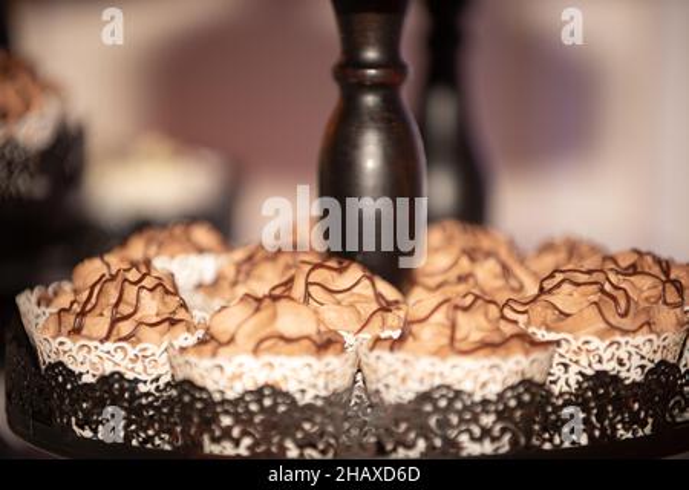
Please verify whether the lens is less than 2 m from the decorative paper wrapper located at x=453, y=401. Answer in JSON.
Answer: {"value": true}
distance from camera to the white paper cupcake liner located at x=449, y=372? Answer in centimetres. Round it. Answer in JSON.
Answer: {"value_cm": 66}
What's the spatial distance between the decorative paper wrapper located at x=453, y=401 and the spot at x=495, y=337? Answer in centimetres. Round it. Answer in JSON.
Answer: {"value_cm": 4}
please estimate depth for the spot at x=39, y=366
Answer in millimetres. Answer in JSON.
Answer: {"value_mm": 743}
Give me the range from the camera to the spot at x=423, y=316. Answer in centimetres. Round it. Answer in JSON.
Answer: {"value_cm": 69}
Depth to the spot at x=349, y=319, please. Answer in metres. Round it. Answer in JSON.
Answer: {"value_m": 0.72}
